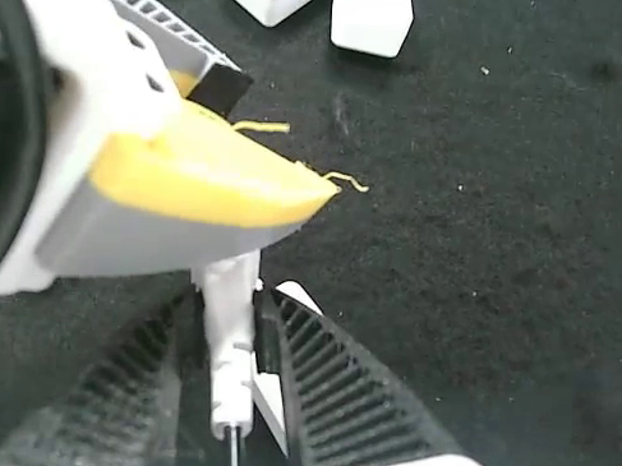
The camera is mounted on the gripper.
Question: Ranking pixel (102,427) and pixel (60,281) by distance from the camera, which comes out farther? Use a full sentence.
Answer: Of the two, pixel (102,427) and pixel (60,281), the farther is pixel (60,281).

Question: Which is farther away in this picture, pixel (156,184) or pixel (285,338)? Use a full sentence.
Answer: Of pixel (156,184) and pixel (285,338), the one sitting further away is pixel (285,338).

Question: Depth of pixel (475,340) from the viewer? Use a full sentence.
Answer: Pixel (475,340) is at a depth of 8.3 inches.

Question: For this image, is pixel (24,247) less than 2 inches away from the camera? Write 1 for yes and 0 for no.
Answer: 0

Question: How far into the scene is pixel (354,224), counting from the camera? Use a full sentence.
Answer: Pixel (354,224) sits 8.7 inches from the camera.

